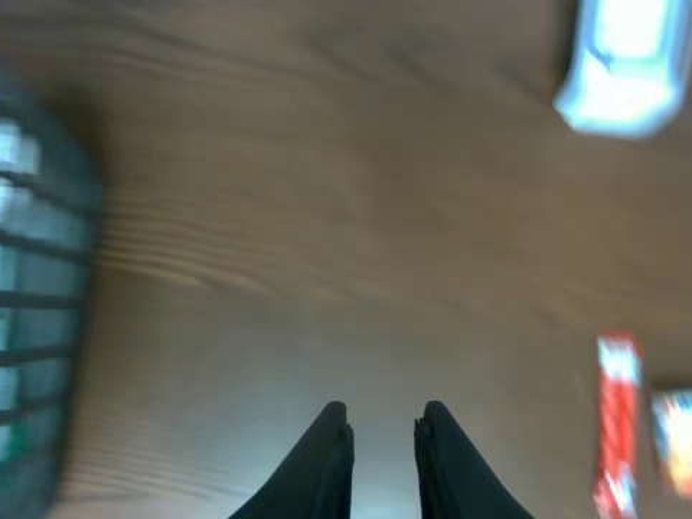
How far should the hand move laterally to line up with the red packet seen at 617,348 (cm)?
Answer: 22.3 centimetres to the right.
In the approach direction, what's the distance between the fingertips and the red packet seen at 617,348 (cm)?
Answer: 28.9 centimetres.
